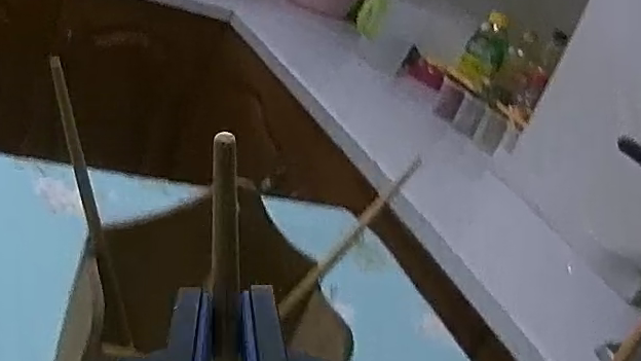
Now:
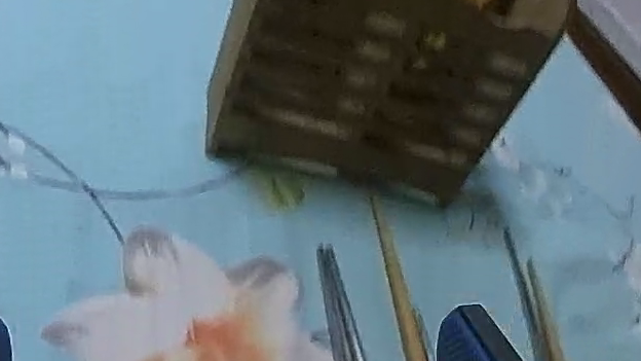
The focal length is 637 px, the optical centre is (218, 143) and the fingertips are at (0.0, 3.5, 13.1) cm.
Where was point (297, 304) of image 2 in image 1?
out of view
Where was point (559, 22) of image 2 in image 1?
[340, 354]
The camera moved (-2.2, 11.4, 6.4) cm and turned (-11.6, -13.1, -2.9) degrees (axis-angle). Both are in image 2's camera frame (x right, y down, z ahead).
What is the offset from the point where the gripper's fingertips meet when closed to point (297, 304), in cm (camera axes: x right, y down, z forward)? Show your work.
Same point in image 1: out of view, so can't triangulate
Depth ~ 25.6 cm
Right of the camera ~ 3.3 cm
Down from the camera ~ 6.6 cm
Offset = (right, down, depth) - fingertips = (3.3, 6.6, 25.6) - (0.0, 3.5, 13.1) = (3.3, 3.1, 12.5) cm
Between the fingers? no
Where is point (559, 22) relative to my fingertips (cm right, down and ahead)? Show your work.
Same point in image 1: (340, 354)
Lens distortion: too large to triangulate
Depth ~ 25.9 cm
Right of the camera ~ 15.7 cm
Down from the camera ~ -5.6 cm
Offset = (right, down, depth) - fingertips = (15.7, -5.6, 25.9) - (0.0, 3.5, 13.1) = (15.7, -9.1, 12.8) cm
Between the fingers? no
